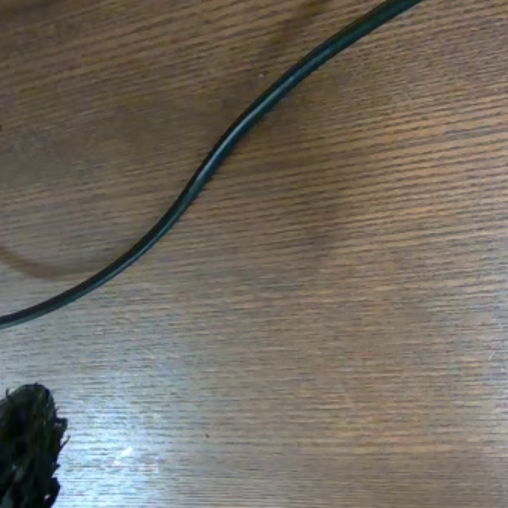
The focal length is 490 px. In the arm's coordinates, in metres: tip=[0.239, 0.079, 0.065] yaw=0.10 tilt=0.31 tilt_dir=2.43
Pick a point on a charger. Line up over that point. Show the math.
Charger: pixel (223, 157)
Going straight down, the gripper lands at: (342, 293)
Offset right in the picture: about -0.042 m
Offset up in the picture: about 0.046 m
Picture right, in the arm's axes = (cos(yaw), sin(yaw)) = (cos(0.10), sin(0.10)) = (0.995, 0.100)
Picture up, in the arm's axes = (-sin(yaw), cos(yaw)) = (-0.100, 0.995)
Move = offset right * picture right + offset up * picture up = -0.042 * (0.995, 0.100) + 0.046 * (-0.100, 0.995) = (-0.046, 0.042) m
Target = tip + move = (0.239, 0.079) + (-0.046, 0.042) = (0.193, 0.121) m
Distance to move = sqrt((-0.046)^2 + 0.042^2) = 0.062 m
Lined up already (within 0.02 m)? 0.062 >= 0.02, so no
